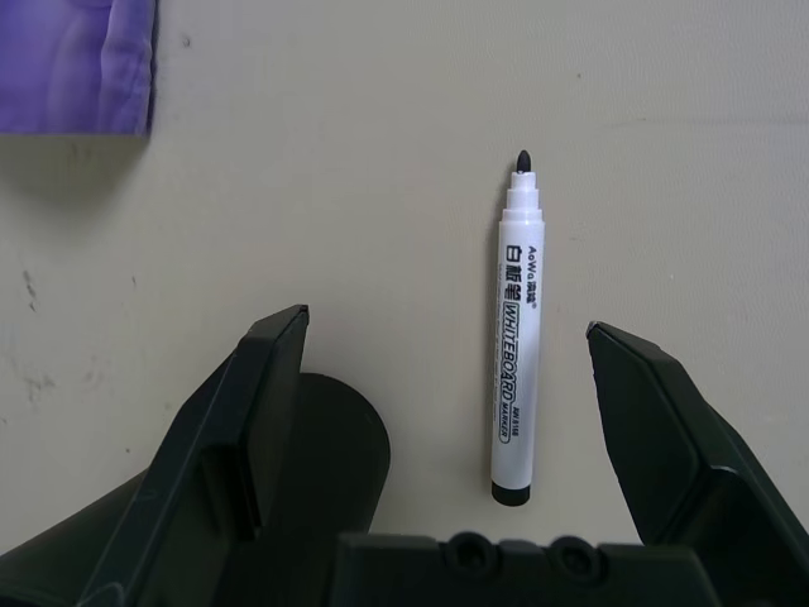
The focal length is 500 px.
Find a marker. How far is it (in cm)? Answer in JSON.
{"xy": [521, 256], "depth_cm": 15.6}
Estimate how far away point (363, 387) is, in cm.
19.5
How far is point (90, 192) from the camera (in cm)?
20.1
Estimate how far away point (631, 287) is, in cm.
16.1
